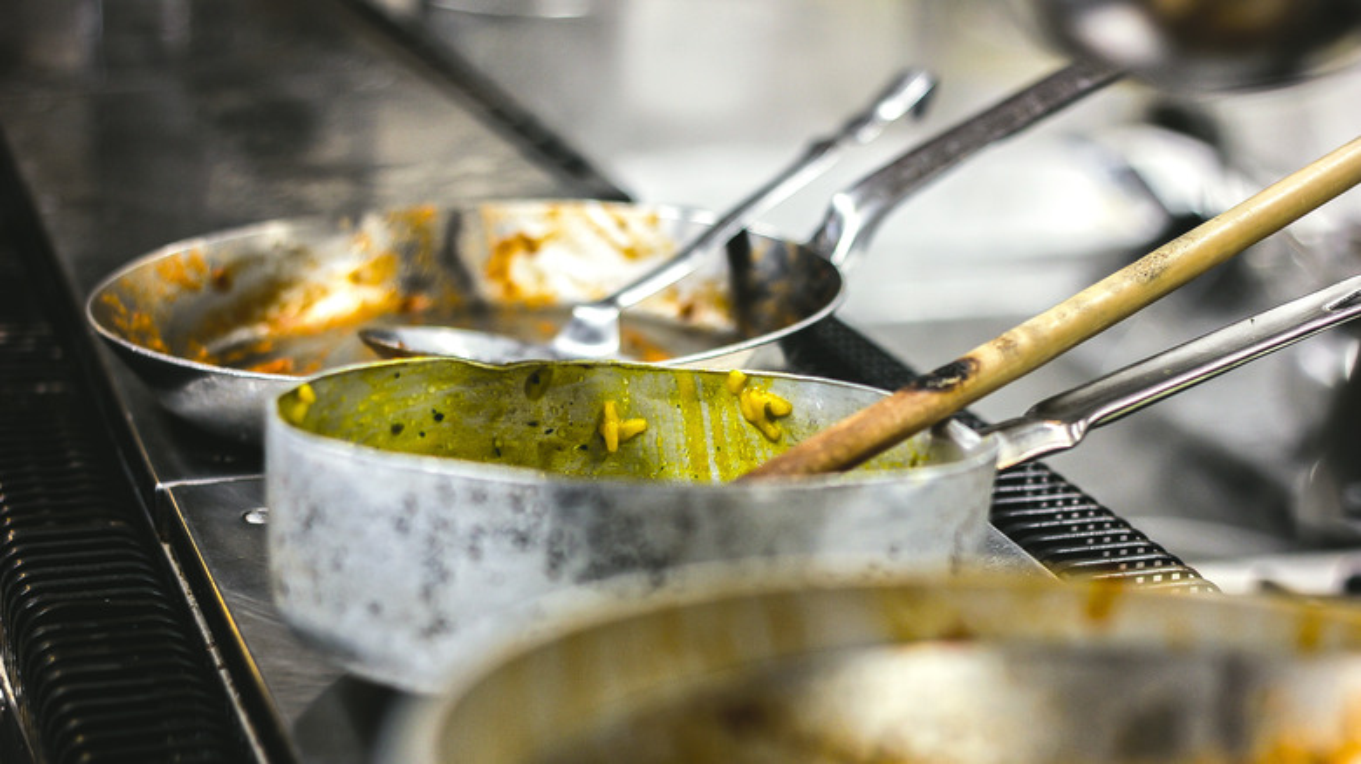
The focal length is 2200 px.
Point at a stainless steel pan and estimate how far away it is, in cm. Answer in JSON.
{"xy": [492, 276], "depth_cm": 91.5}
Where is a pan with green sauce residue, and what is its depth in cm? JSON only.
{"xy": [564, 506], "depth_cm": 55.9}
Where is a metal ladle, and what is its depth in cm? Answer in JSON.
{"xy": [606, 311], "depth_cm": 84.8}
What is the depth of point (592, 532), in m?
0.56
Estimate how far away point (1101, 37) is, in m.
0.83
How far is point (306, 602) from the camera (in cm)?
57.8
